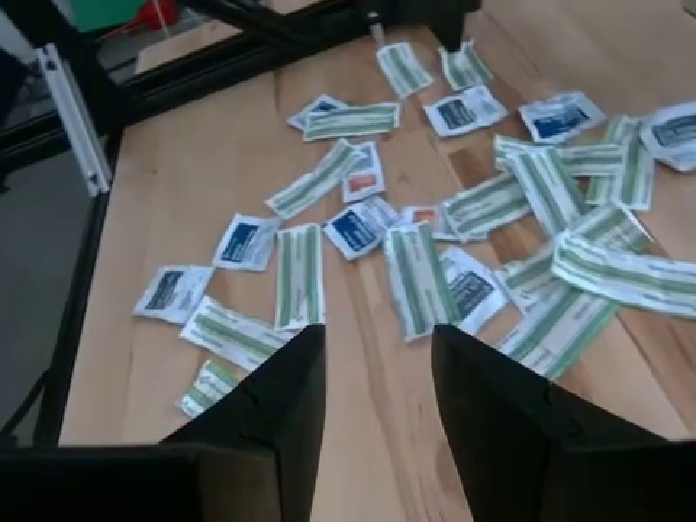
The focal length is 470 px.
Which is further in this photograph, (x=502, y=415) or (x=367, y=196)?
(x=367, y=196)

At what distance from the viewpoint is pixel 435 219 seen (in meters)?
0.329

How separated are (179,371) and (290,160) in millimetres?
203

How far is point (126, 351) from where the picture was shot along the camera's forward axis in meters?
0.338

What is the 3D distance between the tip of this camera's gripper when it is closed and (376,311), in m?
0.192

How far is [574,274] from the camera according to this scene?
0.889 ft

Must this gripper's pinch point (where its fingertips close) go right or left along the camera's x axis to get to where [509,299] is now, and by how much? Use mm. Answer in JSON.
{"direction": "right", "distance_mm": 87}

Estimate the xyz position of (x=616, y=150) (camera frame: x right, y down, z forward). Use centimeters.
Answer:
(18.2, -7.5, 31.8)

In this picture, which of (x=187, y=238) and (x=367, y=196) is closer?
(x=367, y=196)

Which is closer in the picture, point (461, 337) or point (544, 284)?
point (461, 337)

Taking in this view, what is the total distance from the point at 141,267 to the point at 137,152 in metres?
0.171

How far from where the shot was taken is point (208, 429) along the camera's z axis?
0.197 feet

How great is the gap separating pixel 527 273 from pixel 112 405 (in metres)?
0.285

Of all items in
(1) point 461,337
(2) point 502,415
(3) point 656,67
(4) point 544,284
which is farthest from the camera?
(3) point 656,67

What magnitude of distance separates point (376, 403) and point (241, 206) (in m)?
0.211

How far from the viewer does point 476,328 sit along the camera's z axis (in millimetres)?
274

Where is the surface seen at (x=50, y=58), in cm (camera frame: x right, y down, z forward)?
(-29.7, -20.2, 45.7)

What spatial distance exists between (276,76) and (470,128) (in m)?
0.241

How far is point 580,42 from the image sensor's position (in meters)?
0.398

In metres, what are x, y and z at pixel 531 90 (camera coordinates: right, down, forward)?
(0.149, -0.138, 0.380)

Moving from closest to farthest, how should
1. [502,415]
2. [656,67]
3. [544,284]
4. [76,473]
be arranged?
[76,473], [502,415], [544,284], [656,67]

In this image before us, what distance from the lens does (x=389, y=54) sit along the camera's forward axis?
1.520 ft

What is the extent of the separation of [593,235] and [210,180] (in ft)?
1.039

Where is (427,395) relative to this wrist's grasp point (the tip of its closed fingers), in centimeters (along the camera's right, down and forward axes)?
(3.5, 5.6, 15.1)

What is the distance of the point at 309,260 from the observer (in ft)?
1.117

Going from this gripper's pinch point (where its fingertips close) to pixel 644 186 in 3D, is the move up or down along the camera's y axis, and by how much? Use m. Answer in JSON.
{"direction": "up", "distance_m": 0.066}

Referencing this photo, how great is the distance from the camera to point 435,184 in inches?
13.77
